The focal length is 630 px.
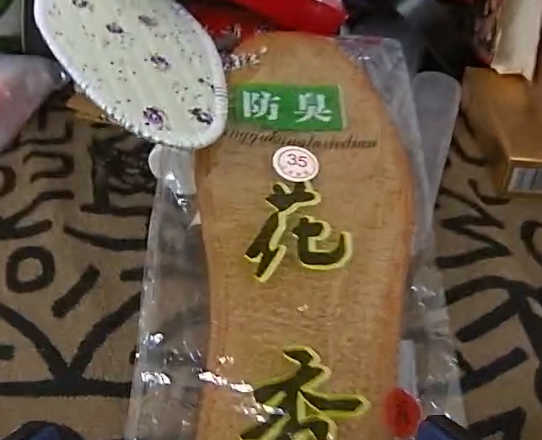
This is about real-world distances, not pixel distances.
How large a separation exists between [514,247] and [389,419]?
11.8cm

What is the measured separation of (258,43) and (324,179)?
0.242 feet

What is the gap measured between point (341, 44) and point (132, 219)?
0.375 ft

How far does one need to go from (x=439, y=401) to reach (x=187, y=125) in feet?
0.392

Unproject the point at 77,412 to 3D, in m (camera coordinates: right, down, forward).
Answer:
(-0.062, 0.061, 0.190)

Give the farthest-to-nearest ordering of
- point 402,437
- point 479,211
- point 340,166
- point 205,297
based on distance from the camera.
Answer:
1. point 479,211
2. point 340,166
3. point 205,297
4. point 402,437

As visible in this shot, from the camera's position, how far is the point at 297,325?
0.188m

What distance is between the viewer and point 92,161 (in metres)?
0.276

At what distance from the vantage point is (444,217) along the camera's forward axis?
26.5 cm

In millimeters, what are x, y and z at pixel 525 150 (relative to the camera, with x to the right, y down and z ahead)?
(115, -33, 268)

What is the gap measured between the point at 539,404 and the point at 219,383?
0.116 metres

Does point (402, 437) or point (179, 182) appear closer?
point (402, 437)

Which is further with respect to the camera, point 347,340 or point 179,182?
point 179,182

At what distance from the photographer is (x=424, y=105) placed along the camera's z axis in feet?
1.021

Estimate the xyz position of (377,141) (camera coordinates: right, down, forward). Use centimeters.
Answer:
(4.0, -3.0, 23.2)

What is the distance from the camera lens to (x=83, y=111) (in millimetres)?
297

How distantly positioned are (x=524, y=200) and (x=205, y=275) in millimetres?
164

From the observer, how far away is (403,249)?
20.7cm

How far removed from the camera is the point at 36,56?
29.0 cm

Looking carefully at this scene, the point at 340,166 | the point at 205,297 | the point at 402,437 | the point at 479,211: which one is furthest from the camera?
the point at 479,211

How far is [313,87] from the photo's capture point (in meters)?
0.242

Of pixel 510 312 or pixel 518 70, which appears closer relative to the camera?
pixel 510 312

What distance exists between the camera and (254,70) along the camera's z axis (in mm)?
244
